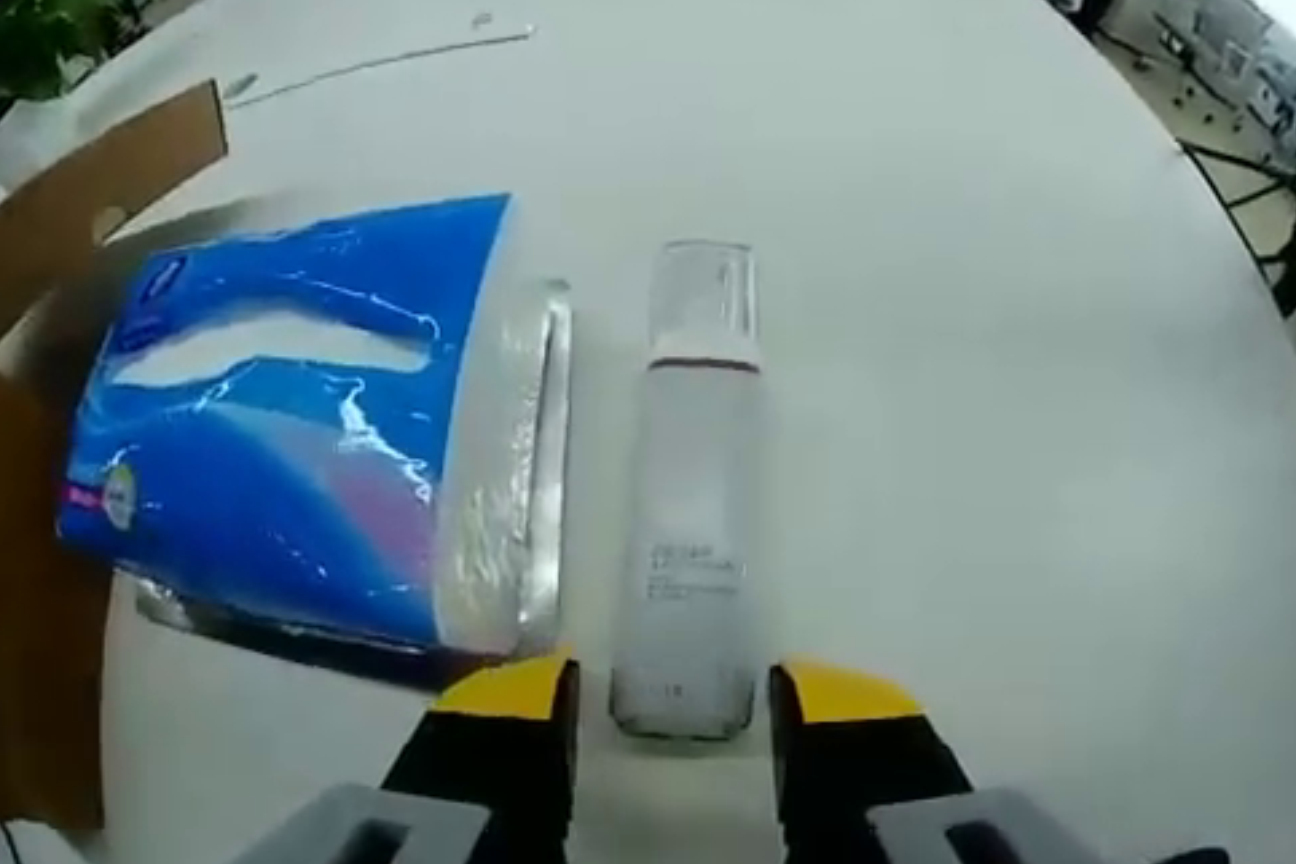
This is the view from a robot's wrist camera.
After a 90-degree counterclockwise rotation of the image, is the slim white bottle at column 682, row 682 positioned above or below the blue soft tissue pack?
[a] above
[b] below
a
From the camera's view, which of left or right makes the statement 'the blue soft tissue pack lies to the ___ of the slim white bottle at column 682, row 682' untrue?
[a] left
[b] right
b
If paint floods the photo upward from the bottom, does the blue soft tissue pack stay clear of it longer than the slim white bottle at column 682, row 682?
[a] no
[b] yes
b
